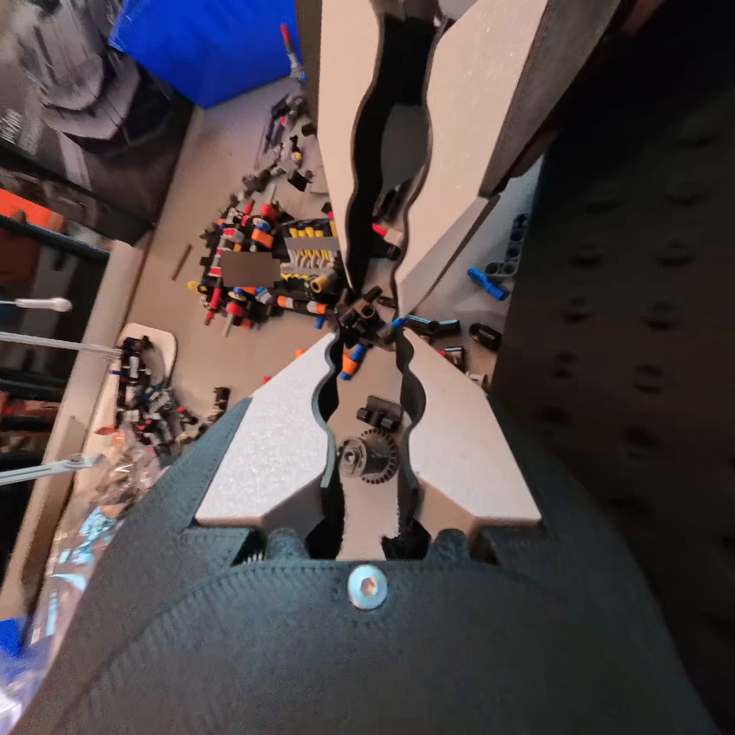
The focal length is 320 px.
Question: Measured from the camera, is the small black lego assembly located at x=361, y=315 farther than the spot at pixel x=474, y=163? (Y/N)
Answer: Y

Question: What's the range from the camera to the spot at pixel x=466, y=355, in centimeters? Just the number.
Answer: 15.8

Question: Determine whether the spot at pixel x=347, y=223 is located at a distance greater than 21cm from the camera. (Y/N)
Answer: N

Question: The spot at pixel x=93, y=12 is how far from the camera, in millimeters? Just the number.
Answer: 370

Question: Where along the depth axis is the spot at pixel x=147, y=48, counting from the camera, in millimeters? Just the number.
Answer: 347

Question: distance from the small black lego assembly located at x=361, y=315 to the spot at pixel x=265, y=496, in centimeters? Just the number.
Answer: 9.8

